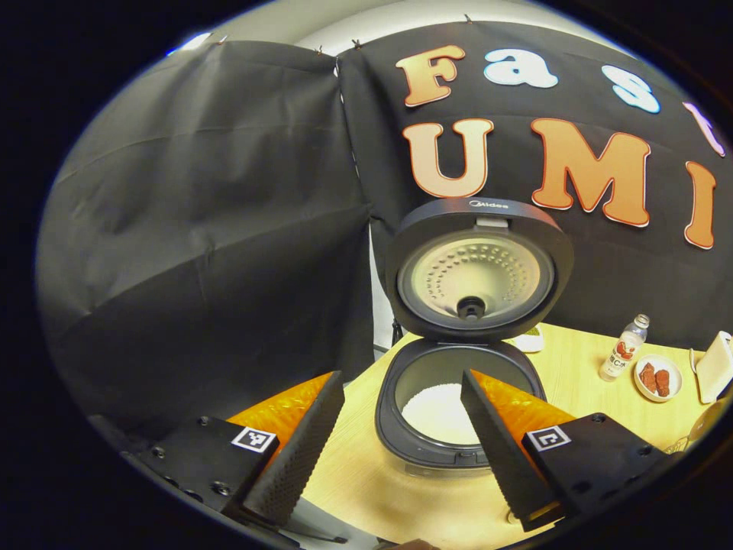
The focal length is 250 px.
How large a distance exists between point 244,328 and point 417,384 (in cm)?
54.5

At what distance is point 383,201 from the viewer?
3.157ft

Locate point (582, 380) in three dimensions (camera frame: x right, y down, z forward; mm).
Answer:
(463, 267, 326)

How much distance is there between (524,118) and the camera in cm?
42.4

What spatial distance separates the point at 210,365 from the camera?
1.878ft

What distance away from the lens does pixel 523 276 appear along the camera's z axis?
0.240 m

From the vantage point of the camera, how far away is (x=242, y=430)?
67mm

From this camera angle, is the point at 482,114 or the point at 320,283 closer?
the point at 482,114

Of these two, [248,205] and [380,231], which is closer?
[248,205]

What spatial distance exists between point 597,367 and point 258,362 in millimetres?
1003

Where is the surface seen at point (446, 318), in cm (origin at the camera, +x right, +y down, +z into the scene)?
(11.8, 7.4, 34.4)

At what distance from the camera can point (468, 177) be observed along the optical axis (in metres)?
0.637

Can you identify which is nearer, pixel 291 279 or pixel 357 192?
pixel 291 279

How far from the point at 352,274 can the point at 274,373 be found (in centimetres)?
57.3

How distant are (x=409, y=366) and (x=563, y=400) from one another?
1.134ft

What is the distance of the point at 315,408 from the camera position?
0.098m

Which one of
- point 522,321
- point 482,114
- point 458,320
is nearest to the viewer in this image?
point 522,321

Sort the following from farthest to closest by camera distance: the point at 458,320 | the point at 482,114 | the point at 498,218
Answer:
1. the point at 482,114
2. the point at 458,320
3. the point at 498,218

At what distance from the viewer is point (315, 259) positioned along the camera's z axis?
84.7cm

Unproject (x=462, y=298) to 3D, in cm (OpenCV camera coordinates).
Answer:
(13.0, 3.6, 31.1)

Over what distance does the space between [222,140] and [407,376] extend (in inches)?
30.93

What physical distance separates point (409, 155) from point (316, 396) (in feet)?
3.033

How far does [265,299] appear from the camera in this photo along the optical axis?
71.0cm
